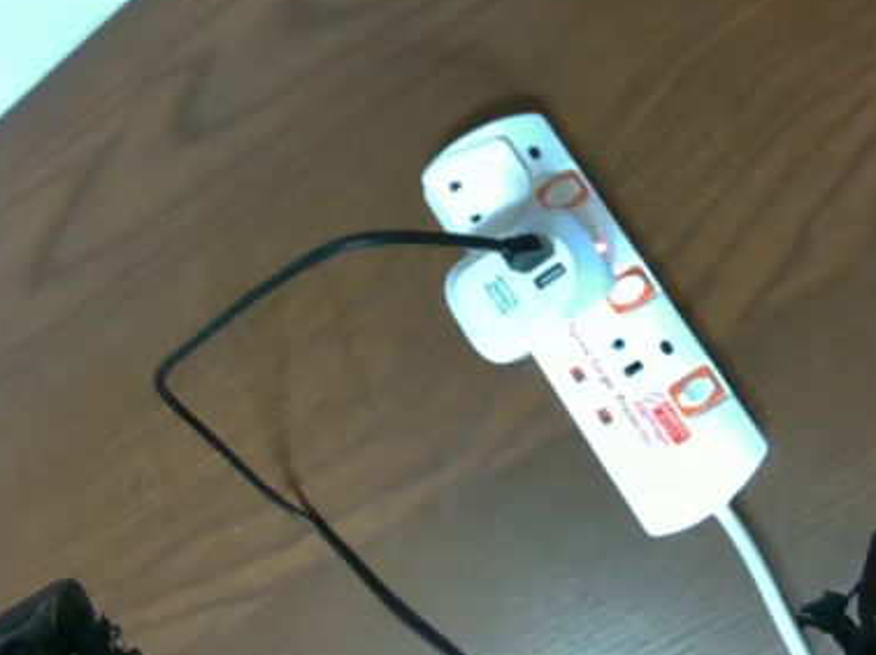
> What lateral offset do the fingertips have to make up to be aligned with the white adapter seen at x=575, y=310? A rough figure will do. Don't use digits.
Right five centimetres.
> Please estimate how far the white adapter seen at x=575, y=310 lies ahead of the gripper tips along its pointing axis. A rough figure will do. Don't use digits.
Twenty-three centimetres.
